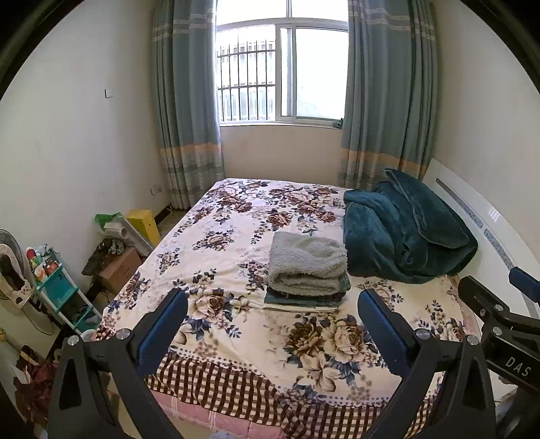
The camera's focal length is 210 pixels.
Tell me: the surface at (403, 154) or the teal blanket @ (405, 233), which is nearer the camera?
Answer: The teal blanket @ (405, 233).
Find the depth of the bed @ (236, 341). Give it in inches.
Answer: 26.4 in.
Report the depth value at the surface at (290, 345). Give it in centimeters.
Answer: 65.8 cm.
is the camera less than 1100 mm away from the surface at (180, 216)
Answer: No.
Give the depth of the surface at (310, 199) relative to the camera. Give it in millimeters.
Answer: 1472 mm.
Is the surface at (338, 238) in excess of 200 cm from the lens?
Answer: No.
